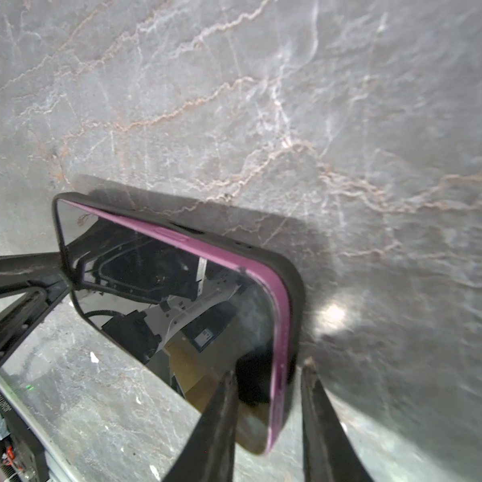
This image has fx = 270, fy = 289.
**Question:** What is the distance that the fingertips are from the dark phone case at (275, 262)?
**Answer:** around 4 cm

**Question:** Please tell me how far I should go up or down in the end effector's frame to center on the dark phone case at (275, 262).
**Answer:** 4 cm up

